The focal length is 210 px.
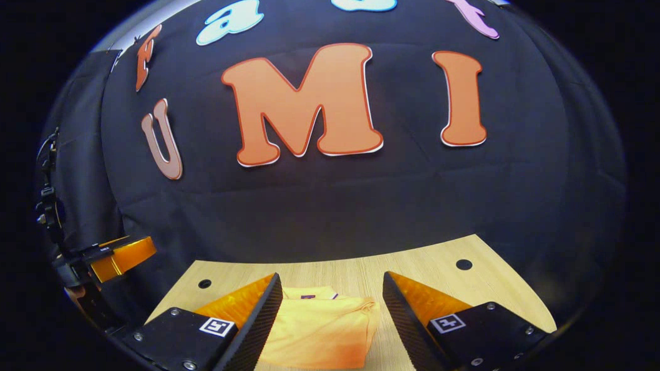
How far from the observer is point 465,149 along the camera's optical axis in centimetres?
44.3

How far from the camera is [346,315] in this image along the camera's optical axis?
36.5cm

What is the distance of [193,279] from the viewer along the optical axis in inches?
21.17

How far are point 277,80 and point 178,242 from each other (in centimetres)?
80.5

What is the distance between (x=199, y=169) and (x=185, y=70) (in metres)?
0.368

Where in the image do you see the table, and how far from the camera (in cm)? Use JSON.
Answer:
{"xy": [425, 274], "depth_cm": 45.5}

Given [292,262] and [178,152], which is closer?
[178,152]

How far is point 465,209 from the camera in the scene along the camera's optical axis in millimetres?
525

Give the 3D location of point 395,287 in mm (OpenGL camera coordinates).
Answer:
(47, -82, -117)

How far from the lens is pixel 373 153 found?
0.461 metres

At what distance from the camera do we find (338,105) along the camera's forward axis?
41.5cm

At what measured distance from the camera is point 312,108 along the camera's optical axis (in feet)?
1.377

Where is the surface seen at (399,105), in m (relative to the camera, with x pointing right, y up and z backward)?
(0.163, 0.215, -0.410)

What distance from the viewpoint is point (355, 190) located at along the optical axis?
0.507m

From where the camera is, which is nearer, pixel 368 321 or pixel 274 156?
pixel 368 321

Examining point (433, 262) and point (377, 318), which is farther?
point (433, 262)

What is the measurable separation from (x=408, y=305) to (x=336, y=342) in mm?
347

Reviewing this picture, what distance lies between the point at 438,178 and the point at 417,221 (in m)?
0.160
